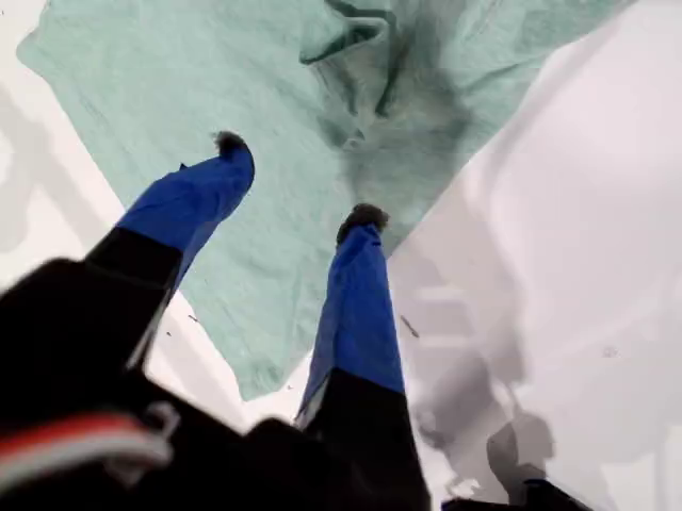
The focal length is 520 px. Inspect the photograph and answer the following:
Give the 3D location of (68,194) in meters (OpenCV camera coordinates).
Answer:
(-0.194, -0.044, 0.380)

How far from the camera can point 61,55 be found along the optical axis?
32.9 cm

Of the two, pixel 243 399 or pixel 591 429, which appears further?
pixel 243 399

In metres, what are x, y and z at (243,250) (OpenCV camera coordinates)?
(-0.060, -0.003, 0.331)

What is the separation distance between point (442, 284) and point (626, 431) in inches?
4.72

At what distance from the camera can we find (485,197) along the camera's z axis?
0.856ft

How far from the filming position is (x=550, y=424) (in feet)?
0.96

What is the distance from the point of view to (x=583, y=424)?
0.932ft

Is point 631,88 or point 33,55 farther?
point 33,55

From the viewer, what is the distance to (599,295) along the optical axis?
25.5 centimetres

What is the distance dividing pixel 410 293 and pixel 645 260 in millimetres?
120

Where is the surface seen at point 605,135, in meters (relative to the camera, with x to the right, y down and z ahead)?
(0.114, -0.051, 0.225)

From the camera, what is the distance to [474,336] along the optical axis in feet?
0.98

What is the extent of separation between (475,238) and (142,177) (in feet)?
0.71

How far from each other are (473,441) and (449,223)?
0.460 feet

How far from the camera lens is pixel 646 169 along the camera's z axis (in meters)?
0.22

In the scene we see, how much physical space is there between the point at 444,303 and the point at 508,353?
4.4 centimetres

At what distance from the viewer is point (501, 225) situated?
26.3 centimetres

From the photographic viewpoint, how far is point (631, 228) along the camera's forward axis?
0.771 ft

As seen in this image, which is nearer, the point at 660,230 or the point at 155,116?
the point at 660,230
